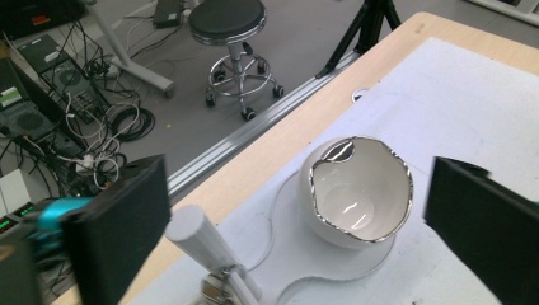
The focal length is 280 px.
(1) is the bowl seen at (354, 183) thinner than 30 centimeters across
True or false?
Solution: True
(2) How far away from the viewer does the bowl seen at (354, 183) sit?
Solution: Estimated at 37.7 centimeters.
